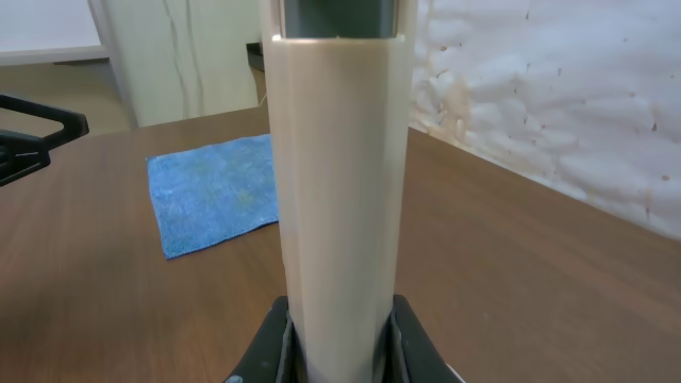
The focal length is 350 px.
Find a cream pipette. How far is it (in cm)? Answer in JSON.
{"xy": [335, 192], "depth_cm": 6.0}
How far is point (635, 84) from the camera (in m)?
0.39
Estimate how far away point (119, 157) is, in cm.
61.7
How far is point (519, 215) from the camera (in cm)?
43.4
